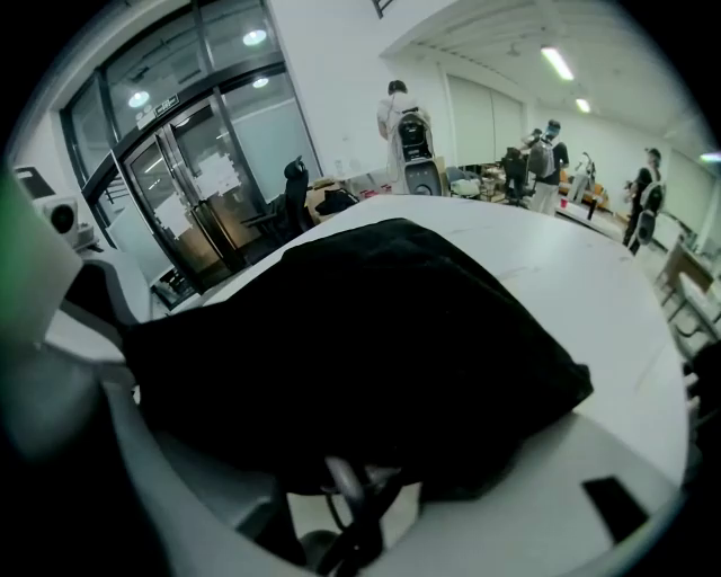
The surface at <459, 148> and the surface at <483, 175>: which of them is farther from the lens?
surface at <483, 175>
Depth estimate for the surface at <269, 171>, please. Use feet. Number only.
6.2
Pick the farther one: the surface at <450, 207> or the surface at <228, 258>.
surface at <228, 258>
